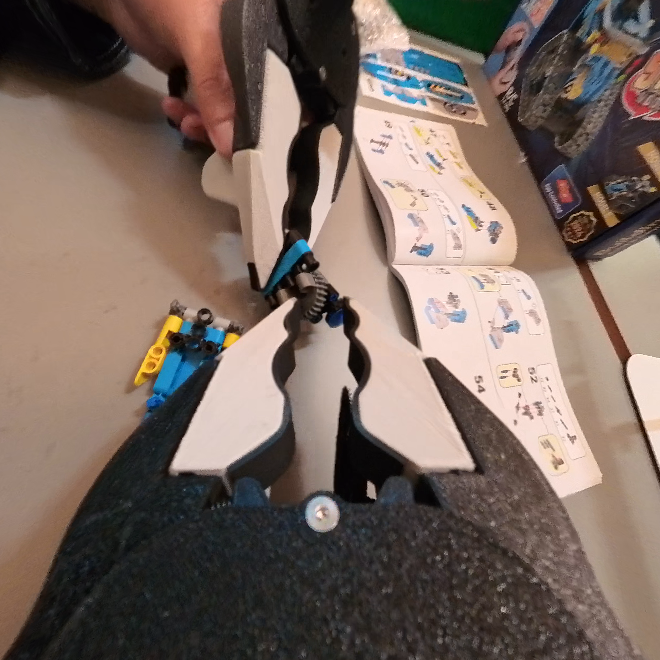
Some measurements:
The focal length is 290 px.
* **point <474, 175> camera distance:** 0.298 metres
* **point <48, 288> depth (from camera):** 0.153 metres
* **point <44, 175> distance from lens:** 0.175 metres
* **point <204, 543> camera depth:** 0.047 metres
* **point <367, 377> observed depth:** 0.088 metres
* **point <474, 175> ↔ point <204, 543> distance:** 0.360 metres
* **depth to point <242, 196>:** 0.136 metres
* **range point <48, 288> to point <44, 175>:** 0.079 metres
